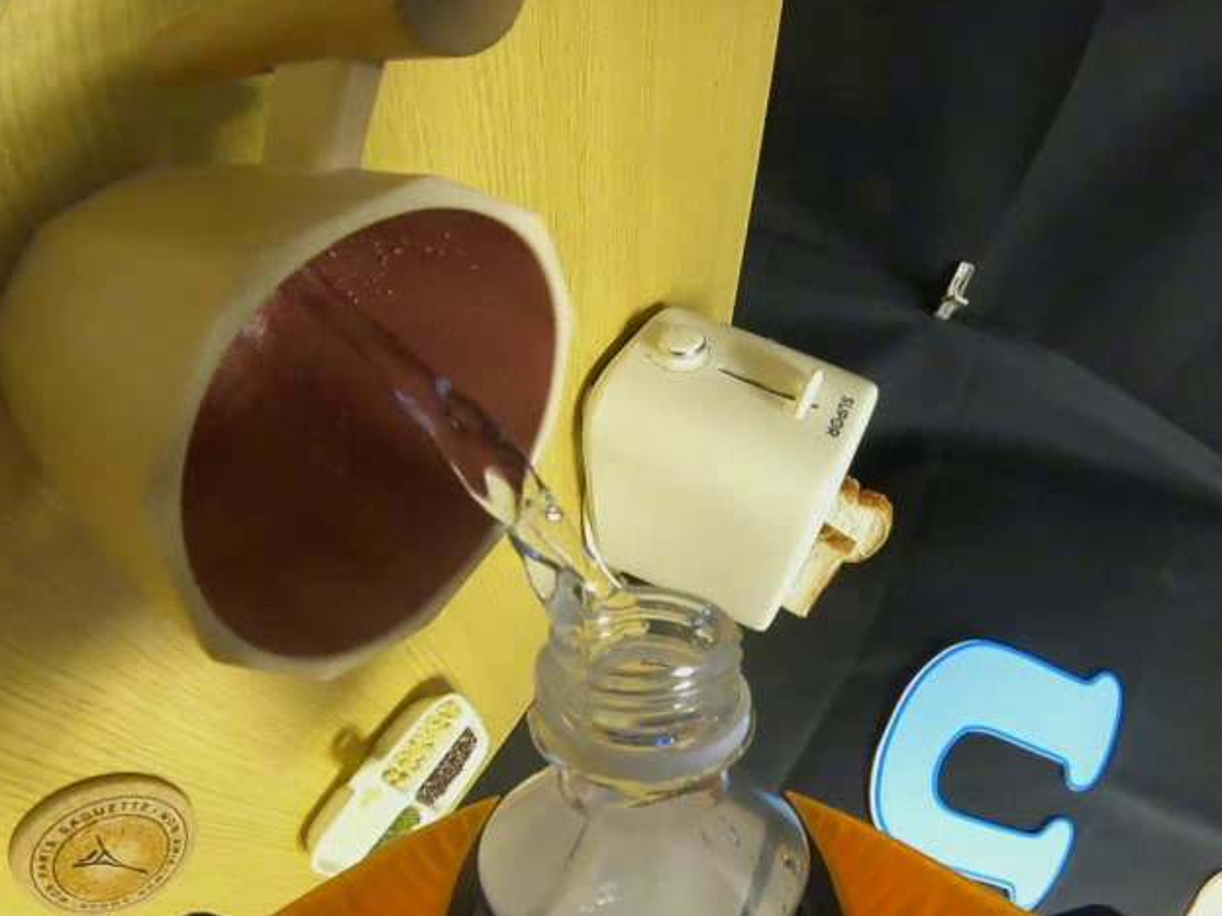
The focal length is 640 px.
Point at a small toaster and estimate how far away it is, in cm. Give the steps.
Location: (720, 471)
Opposite edges: (581, 419), (838, 511)
Size in pixels = √((838 - 581)² + (511 - 419)²) = 273 px
Physical size ≈ 16.5 cm
Depth = focal length · physical size / size in pixels = 640 · 16.5 / 273 = 38.7 cm
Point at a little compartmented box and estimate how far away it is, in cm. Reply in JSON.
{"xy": [401, 777], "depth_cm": 33.4}
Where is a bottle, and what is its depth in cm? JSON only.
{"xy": [646, 822], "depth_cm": 9.8}
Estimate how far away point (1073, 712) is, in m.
0.61
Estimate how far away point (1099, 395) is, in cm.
89.9
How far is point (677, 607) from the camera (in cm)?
10.4
